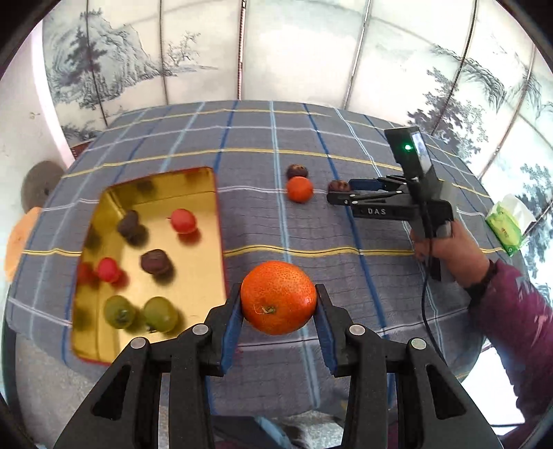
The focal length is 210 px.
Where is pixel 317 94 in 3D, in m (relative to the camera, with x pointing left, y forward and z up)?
(-0.182, 0.809, 0.635)

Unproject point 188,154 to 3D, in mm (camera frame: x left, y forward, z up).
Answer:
(169, 360, 150)

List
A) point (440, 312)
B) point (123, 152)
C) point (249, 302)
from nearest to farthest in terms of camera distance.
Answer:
point (249, 302), point (440, 312), point (123, 152)

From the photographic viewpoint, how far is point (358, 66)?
666mm

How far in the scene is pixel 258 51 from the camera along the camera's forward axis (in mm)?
634

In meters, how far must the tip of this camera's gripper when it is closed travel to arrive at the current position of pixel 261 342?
0.096

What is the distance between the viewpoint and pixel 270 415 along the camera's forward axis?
0.483 feet

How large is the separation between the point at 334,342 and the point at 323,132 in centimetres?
48.9

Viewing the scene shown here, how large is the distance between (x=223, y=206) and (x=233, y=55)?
2.662ft

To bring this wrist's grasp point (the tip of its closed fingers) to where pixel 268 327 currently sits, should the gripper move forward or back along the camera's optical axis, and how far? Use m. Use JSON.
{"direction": "back", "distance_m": 0.035}

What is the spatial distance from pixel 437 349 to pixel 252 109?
648mm

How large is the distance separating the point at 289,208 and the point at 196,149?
0.229 meters

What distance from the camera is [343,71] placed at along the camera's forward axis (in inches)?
27.63

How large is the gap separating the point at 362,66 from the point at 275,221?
897 millimetres

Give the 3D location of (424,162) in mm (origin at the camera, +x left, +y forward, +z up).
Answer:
(-160, 181, 78)

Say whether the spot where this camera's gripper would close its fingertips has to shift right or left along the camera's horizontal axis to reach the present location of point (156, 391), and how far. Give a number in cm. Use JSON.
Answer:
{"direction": "left", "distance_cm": 4.3}

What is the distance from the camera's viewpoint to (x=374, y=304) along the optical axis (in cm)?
22.3

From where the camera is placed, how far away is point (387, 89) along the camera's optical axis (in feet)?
2.337

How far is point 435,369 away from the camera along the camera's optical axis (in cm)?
4.5

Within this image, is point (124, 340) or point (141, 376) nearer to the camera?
point (141, 376)

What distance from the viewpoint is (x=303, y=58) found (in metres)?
0.660

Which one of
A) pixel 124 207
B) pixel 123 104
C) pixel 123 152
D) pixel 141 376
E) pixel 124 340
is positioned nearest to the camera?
pixel 141 376

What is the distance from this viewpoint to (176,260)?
0.768 feet

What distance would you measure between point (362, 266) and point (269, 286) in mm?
194

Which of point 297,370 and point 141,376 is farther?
point 297,370

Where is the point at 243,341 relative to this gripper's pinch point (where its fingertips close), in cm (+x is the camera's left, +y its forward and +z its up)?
(3.4, 6.0, -7.3)
